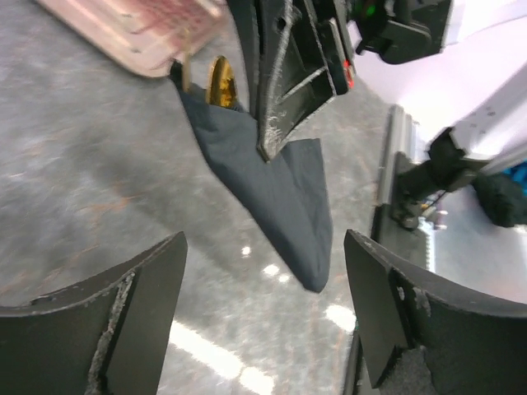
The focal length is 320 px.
How far are the gripper fingertips from the black napkin @ <282, 191> (millimeters)? Use a full sentence. Right now, the black napkin @ <282, 191> is 73 millimetres from the gripper tips.
